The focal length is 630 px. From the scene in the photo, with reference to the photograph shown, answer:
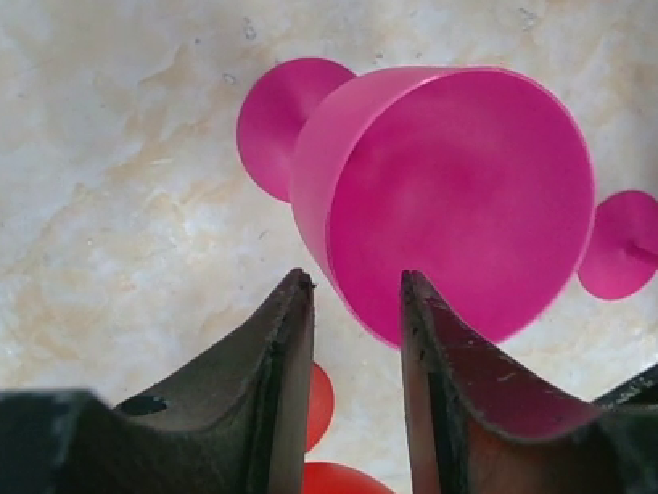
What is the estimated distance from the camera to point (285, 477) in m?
0.098

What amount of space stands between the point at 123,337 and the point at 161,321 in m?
0.020

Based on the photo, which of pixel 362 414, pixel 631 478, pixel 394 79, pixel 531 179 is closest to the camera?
pixel 631 478

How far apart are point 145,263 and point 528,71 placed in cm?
23.1

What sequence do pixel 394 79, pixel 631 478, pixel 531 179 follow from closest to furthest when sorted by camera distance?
pixel 631 478 → pixel 394 79 → pixel 531 179

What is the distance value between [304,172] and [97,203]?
0.156 m

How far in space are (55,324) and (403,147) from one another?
0.648ft

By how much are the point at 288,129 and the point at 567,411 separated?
25.8 centimetres

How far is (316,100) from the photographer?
31.1cm

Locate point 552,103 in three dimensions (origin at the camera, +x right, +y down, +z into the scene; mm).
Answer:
(61, -39, 166)

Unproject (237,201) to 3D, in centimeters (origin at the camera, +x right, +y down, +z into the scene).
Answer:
(-4.6, -2.3, 31.9)

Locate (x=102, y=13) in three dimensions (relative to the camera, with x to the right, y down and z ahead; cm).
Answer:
(-10.0, -10.3, 27.4)

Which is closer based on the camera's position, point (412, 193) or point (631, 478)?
point (631, 478)

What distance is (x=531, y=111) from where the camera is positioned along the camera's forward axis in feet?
0.573

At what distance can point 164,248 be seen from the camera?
12.42 inches

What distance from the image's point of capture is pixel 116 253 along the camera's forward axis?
309 millimetres

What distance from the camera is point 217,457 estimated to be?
5.4 centimetres

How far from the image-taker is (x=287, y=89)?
0.307 meters

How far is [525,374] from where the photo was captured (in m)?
0.088

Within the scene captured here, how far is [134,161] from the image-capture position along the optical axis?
11.73 inches

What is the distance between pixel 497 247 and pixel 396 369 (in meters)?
0.191

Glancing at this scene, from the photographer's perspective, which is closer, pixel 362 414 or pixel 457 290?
pixel 457 290

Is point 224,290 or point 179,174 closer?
point 179,174
